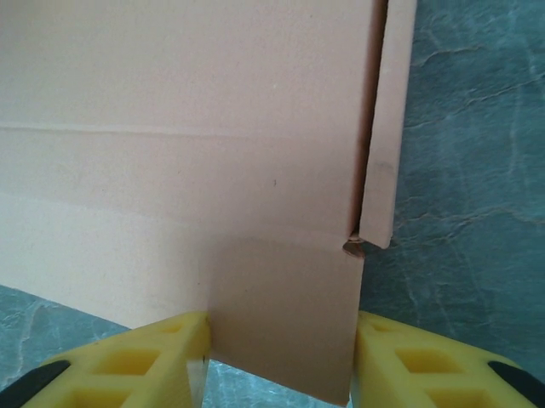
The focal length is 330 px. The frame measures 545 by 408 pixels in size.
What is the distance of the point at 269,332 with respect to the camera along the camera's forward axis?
0.267 feet

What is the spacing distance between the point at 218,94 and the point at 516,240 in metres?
0.10

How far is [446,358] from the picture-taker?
0.07 metres

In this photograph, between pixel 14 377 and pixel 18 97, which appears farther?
pixel 14 377

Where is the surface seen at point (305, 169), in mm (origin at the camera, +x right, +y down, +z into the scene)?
(7, -7, 78)

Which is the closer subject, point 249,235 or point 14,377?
point 249,235

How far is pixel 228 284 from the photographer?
0.09 meters

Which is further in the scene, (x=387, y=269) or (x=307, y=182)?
(x=387, y=269)

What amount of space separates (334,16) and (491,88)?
0.06 metres

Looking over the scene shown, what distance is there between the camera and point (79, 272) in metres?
0.11

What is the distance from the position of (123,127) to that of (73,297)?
0.06 metres

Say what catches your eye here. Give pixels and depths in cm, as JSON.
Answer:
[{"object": "main panel", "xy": [187, 76], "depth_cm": 9.3}, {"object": "narrow strip", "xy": [393, 127], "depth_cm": 7.1}]

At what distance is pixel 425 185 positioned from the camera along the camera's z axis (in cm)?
10.6

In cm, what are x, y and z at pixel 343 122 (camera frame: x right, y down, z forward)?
(1.5, -1.8, 7.5)

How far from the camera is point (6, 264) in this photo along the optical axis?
0.426 ft

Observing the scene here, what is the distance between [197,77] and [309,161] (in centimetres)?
4.1

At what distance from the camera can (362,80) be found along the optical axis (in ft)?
0.24

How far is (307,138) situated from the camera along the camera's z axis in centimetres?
7.8
